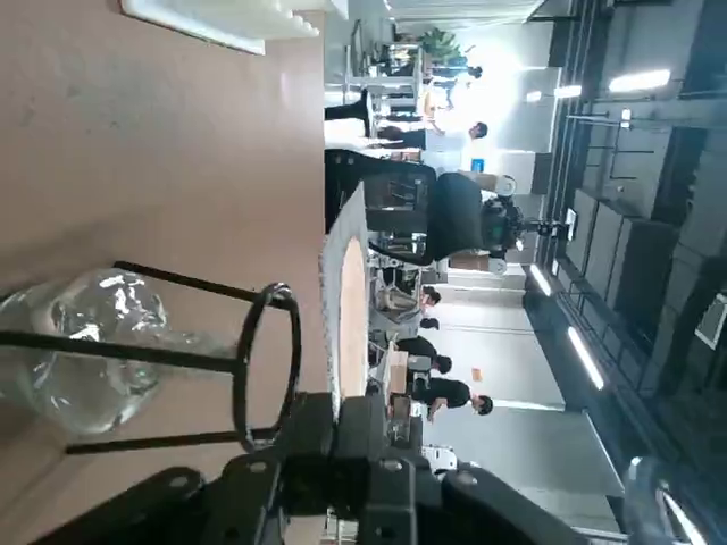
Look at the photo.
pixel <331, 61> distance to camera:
11.7 ft
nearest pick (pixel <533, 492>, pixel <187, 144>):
pixel <187, 144>
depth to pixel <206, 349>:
0.6 ft
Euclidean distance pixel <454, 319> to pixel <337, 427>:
20.5 ft
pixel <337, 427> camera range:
0.4 ft
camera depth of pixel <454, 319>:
20.4 ft
